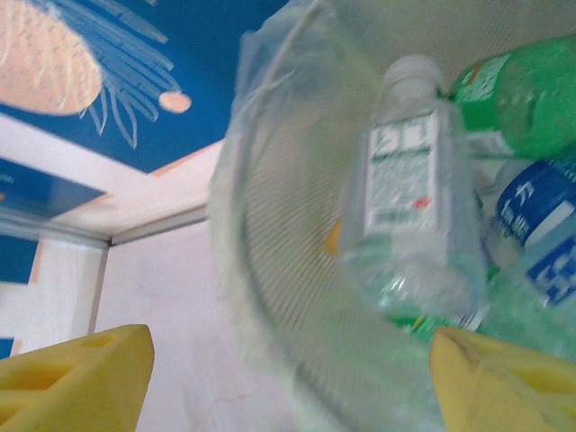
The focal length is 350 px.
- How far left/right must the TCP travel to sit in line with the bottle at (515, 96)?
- Probably 11.1 cm right.
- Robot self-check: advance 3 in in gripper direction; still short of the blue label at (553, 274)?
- No
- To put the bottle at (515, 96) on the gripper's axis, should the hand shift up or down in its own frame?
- Move up.
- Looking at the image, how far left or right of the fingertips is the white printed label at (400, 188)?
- Close to 4.7 cm right.
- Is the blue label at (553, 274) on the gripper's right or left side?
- It's right for the blue label at (553, 274).
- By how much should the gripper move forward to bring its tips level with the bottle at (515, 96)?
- Something like 11.3 cm.
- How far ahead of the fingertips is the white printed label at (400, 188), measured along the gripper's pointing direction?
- Approx. 7.1 cm.
